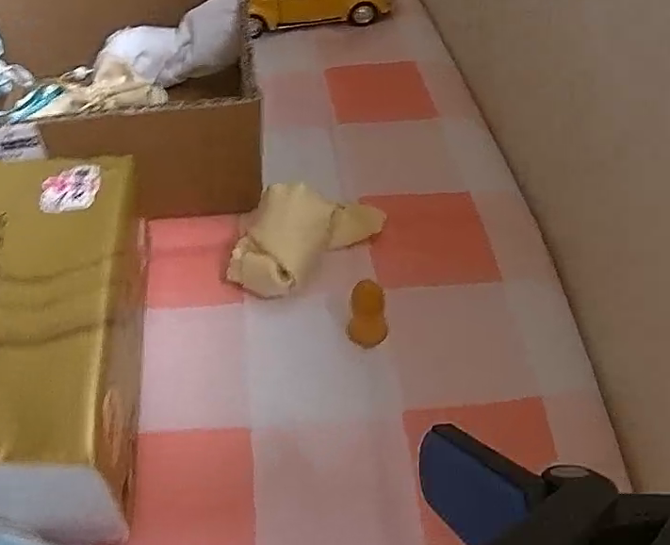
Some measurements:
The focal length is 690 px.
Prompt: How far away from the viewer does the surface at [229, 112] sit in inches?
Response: 10.8 inches

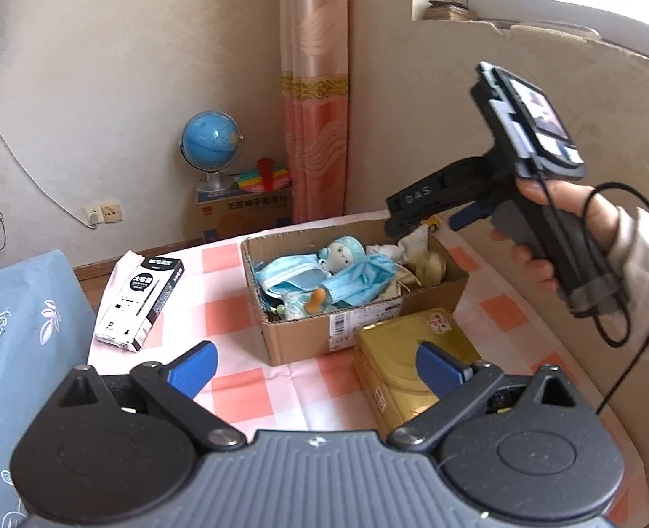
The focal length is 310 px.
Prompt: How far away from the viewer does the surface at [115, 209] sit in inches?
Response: 42.6 inches

